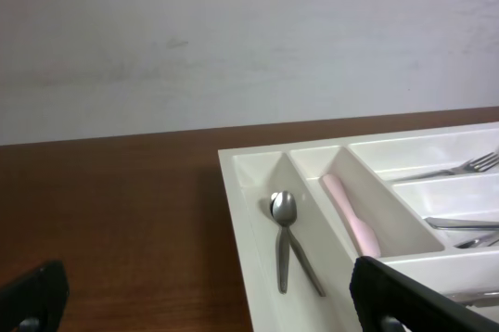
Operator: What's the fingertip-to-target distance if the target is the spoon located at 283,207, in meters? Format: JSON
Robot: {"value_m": 0.275}
